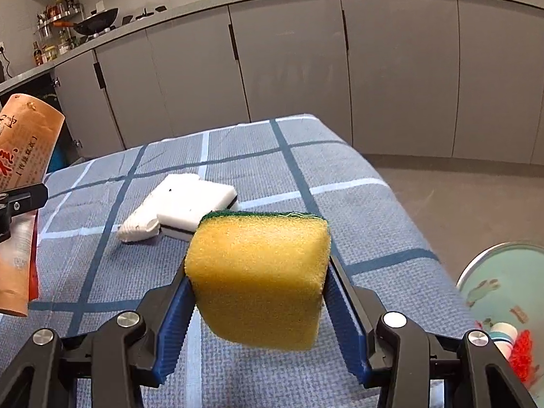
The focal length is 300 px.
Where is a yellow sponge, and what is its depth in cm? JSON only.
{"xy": [256, 272], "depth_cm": 9.5}
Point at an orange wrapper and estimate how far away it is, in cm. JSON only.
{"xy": [13, 158], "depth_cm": 15.9}
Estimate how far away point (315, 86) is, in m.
1.080
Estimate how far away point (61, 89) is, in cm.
152.7
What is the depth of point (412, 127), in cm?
103.2
